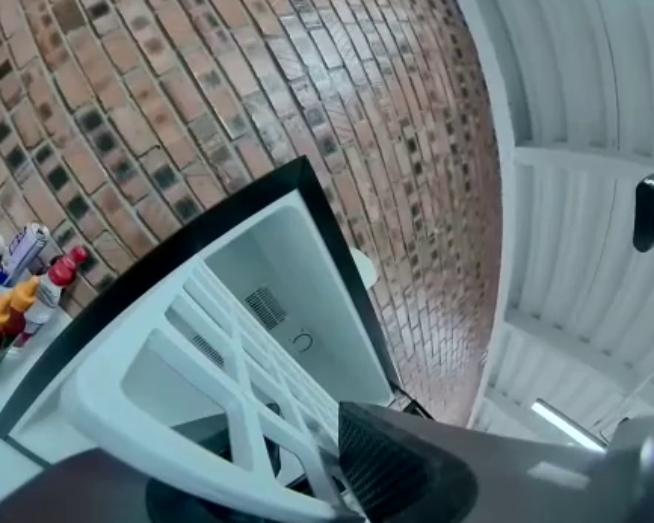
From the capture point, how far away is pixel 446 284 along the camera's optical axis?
40.06 inches

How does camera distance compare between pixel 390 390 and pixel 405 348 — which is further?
pixel 405 348

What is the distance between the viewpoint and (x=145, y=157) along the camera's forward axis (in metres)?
0.36

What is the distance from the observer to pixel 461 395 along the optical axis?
190.1 centimetres

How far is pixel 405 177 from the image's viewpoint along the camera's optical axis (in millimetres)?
715

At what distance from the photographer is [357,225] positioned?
2.176 feet

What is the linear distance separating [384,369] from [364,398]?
10.1cm

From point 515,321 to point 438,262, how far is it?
1654 mm

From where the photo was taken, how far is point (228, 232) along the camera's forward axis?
0.17m

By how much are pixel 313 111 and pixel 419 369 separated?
126.6cm

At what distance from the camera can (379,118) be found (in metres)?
0.61

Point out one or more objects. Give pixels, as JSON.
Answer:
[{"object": "shelf", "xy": [203, 369]}]

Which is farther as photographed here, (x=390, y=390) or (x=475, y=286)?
(x=475, y=286)

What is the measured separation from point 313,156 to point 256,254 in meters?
0.30

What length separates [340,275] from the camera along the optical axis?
23.2 cm

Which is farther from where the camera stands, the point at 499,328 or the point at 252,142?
the point at 499,328

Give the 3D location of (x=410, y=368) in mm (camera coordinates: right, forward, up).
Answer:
(446, 1079, -543)

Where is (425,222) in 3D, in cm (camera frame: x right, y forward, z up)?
(35.8, 81.8, 14.6)
